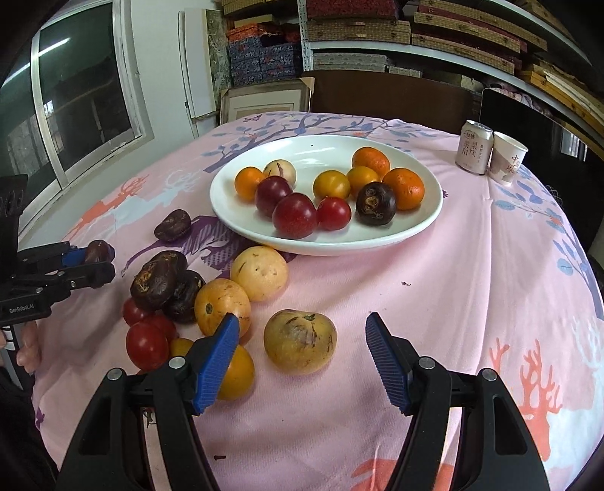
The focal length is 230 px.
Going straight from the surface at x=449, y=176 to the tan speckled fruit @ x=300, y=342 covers 34.5 cm.
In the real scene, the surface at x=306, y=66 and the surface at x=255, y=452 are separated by 146.0 cm, point to point.
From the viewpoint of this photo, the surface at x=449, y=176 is 30.1 cm away.
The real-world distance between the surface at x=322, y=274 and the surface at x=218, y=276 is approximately 8.9 cm.
